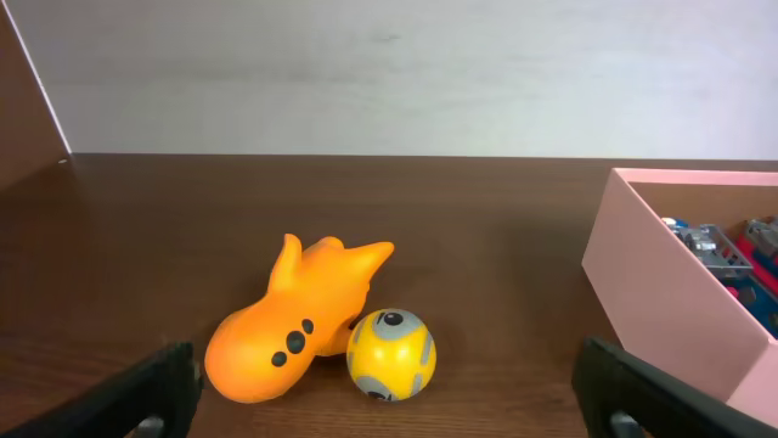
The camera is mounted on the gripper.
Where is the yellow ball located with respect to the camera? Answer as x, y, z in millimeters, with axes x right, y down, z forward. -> (1, 81, 239)
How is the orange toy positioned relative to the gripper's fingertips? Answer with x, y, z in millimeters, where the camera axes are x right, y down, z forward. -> (-71, 38, 140)
